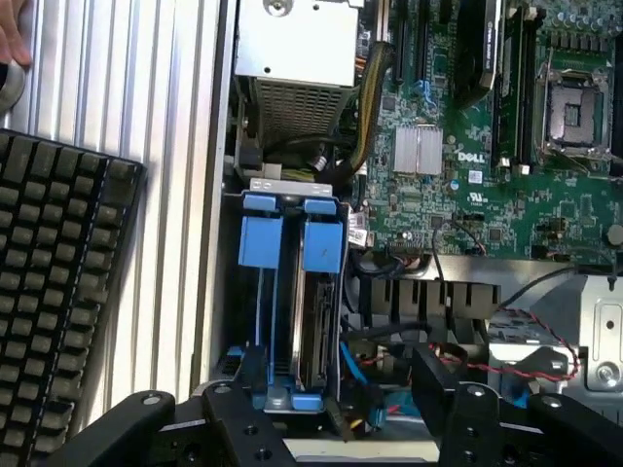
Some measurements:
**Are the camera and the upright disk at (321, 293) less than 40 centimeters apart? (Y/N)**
Y

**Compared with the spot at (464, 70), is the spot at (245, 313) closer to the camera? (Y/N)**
Y

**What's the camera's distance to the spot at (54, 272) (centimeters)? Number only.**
31.2

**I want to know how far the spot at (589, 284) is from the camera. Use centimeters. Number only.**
28.3

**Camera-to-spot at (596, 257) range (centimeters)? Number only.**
37.3

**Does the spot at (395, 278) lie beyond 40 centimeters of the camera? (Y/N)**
N

